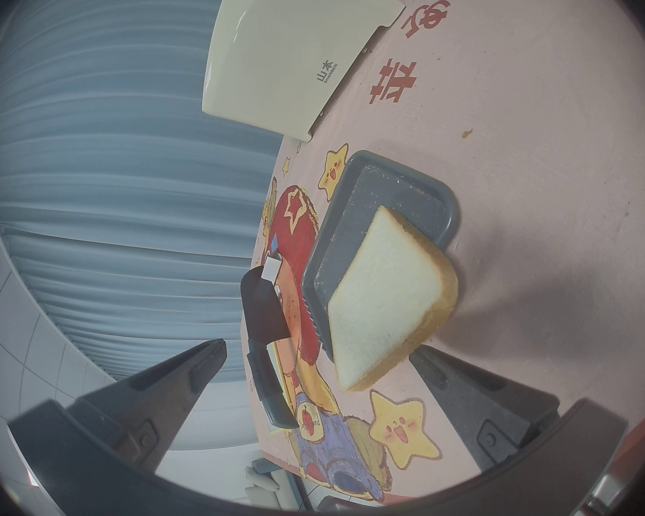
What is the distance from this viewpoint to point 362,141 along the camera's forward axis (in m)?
0.152

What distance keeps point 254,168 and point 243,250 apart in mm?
500

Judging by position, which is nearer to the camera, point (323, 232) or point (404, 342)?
point (404, 342)

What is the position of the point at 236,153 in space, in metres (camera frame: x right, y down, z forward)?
(-0.386, -0.466, 0.750)

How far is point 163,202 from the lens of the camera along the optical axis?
30.24 inches

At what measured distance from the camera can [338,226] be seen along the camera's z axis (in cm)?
17.4

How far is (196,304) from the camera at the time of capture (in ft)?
4.338

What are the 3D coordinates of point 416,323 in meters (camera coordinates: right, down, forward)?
(0.036, 0.026, 0.069)

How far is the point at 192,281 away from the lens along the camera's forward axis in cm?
114.6

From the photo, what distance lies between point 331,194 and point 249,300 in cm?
21.0

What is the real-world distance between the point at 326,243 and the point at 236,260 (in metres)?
1.113

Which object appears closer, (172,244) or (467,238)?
(467,238)

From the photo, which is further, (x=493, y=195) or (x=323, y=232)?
(x=323, y=232)

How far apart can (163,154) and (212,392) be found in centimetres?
357.6

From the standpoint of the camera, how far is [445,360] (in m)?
0.069

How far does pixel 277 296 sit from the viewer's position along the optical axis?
12.95 inches

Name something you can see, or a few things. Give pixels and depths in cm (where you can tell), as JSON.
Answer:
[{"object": "grey plate", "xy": [401, 193], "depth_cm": 11.4}, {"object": "cream toaster", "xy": [294, 47]}]

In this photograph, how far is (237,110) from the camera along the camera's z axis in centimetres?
18.8
